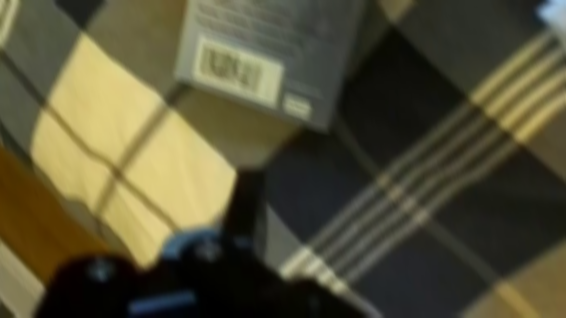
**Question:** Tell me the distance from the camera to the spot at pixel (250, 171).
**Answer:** 0.154 metres

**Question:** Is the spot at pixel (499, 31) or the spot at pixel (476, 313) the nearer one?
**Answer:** The spot at pixel (499, 31)

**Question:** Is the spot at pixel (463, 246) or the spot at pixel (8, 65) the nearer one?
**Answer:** The spot at pixel (463, 246)

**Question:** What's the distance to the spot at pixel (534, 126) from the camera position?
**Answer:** 0.333 metres

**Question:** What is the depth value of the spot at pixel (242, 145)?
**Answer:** 0.420 metres

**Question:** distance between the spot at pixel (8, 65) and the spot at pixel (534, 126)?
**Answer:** 0.399 metres

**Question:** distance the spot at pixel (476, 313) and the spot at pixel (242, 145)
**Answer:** 0.190 metres

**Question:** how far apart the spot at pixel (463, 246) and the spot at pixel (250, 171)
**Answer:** 0.261 metres

